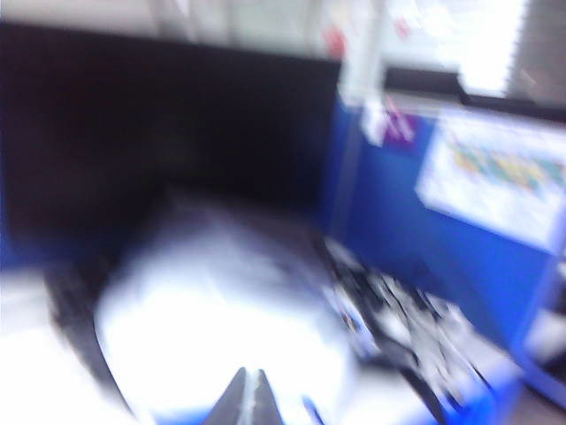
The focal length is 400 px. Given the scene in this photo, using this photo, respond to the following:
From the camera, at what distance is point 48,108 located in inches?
23.05

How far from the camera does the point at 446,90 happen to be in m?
1.48

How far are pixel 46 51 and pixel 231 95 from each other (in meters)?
0.28

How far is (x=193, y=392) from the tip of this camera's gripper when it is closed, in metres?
0.41

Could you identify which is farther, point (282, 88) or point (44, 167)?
point (282, 88)

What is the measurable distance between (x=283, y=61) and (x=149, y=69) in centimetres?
24.0

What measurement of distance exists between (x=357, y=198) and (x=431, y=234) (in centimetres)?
26.9

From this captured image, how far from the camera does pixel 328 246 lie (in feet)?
2.55

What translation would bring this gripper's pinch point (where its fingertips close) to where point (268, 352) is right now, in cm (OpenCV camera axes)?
(-2.0, 14.9, 44.5)

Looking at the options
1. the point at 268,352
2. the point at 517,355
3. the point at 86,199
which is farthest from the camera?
the point at 517,355

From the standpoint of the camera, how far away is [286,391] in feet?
1.67

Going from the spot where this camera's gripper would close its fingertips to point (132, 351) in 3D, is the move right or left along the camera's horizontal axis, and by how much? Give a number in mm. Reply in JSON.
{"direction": "left", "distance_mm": 183}

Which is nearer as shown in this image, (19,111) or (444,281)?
(19,111)

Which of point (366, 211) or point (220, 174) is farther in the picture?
point (366, 211)

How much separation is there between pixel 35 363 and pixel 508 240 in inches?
33.49

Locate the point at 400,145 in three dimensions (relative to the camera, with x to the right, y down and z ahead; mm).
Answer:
(278, -172, 1020)

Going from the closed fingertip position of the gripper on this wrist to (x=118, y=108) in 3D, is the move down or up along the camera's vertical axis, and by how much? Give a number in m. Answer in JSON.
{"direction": "up", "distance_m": 0.202}

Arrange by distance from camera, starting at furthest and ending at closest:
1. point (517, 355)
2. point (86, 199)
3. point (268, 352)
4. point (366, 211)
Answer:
point (366, 211) → point (517, 355) → point (86, 199) → point (268, 352)

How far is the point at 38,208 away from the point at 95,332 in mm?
236

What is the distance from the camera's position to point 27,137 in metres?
0.59

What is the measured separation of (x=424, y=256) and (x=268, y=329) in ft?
1.83

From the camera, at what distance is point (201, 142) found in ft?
2.37

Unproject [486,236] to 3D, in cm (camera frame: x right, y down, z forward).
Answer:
(41.1, 4.9, 84.5)

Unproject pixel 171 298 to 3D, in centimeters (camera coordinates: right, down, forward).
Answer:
(-16.3, 11.7, 55.0)

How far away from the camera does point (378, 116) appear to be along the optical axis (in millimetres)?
1074

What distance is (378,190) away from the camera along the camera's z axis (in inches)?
43.34

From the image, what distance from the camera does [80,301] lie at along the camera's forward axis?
0.69 meters
